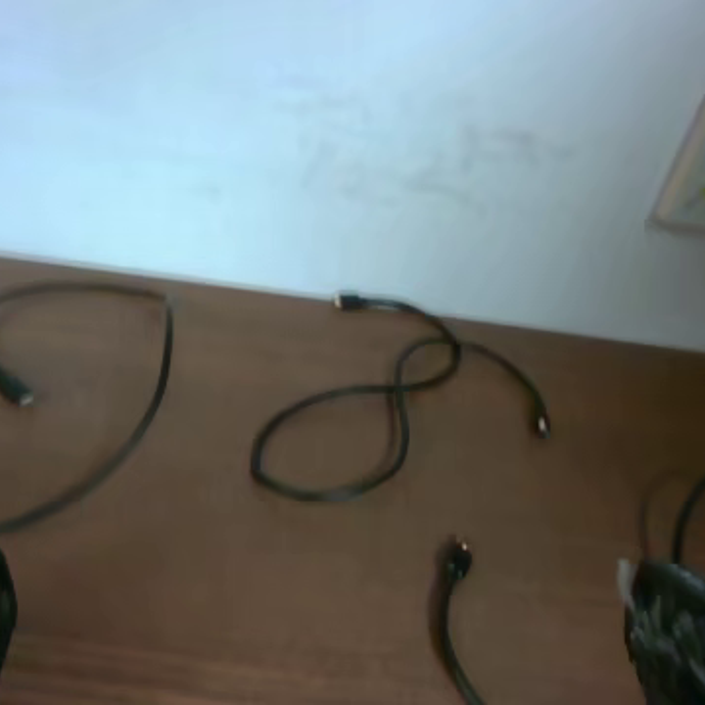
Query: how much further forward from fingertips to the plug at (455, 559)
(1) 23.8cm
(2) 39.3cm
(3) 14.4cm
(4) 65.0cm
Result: 1
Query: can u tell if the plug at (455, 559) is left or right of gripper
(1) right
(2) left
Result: 1
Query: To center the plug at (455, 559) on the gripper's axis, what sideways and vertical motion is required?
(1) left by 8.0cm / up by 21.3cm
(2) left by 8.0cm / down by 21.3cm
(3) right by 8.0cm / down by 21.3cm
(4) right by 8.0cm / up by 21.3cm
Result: 3
